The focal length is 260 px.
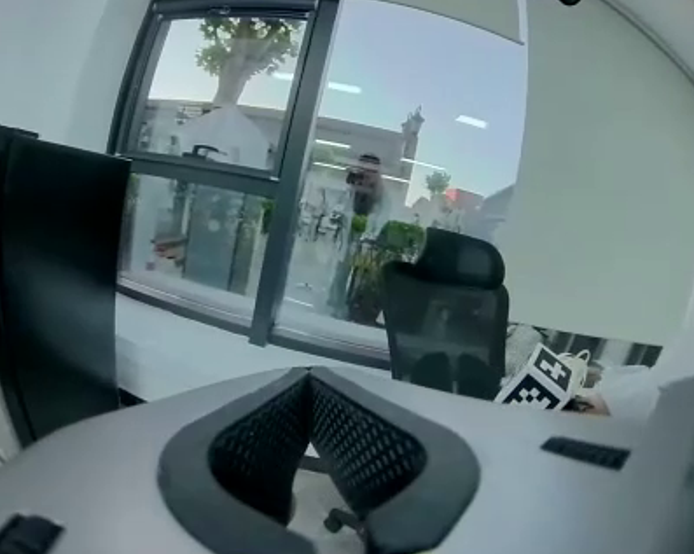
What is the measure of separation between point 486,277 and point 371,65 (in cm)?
91.4

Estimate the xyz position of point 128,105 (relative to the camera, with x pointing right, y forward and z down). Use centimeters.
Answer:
(-101.7, 82.0, -79.2)

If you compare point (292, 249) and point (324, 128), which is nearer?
point (324, 128)

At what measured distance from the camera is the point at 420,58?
843 millimetres

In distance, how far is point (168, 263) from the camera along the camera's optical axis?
1.13 m

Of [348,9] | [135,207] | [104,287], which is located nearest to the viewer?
[104,287]

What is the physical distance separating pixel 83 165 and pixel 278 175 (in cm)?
67.1

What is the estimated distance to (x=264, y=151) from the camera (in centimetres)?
95.6

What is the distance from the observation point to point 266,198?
39.33 inches

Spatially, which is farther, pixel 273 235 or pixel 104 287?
pixel 273 235

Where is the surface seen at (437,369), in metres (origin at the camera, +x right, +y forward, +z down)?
(0.279, 0.796, 0.284)

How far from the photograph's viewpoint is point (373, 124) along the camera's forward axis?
933mm

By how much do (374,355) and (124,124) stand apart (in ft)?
5.24

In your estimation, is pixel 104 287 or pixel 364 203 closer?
pixel 104 287

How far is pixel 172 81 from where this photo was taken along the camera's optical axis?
85.2 cm

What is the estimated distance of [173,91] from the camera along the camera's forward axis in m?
0.87

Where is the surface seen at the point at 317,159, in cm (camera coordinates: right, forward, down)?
(-11.1, 97.6, -46.5)

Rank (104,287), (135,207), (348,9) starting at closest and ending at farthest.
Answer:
(104,287), (348,9), (135,207)

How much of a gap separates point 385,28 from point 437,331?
1171mm

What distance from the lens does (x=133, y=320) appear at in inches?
36.68

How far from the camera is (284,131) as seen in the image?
2.970ft

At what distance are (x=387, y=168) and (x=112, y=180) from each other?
928mm

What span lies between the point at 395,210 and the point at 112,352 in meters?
1.14
